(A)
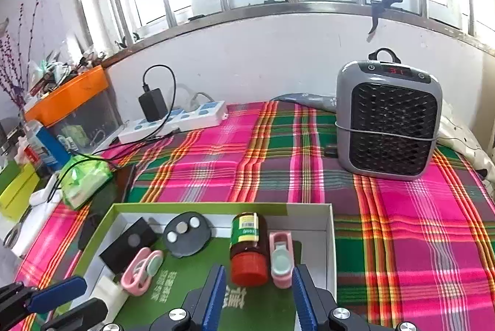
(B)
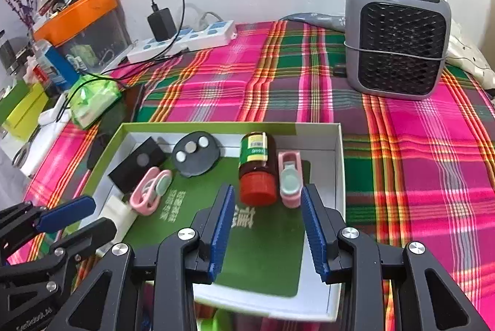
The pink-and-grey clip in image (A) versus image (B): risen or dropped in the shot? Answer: dropped
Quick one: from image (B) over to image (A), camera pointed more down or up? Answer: up
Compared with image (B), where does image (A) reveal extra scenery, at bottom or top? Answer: top
